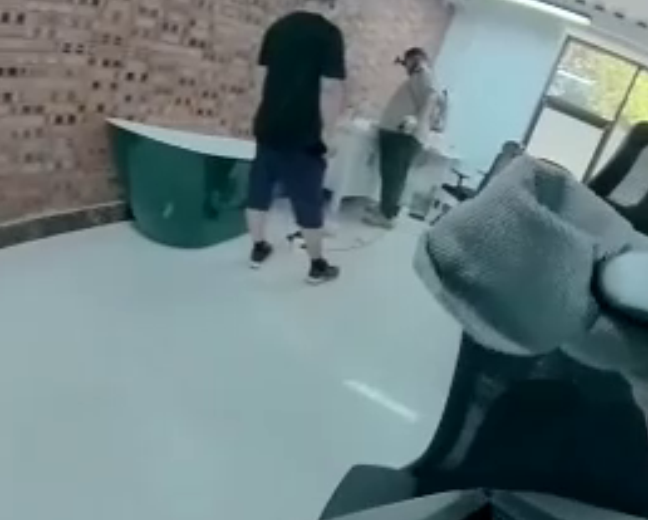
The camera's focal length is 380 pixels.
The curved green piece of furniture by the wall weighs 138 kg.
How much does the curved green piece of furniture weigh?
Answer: It weighs 138 kg.
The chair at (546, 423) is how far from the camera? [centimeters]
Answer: 41.8
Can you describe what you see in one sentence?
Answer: Two people stand in a bright room with a brick wall, a curved green piece of furniture and a shiny pale floor, while a grey cloth is held up close over something dark.
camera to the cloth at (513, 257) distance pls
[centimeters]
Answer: 12.5
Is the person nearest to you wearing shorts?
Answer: Yes, dark shorts.
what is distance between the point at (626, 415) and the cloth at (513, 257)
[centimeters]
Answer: 44.1
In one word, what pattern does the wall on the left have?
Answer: Brick
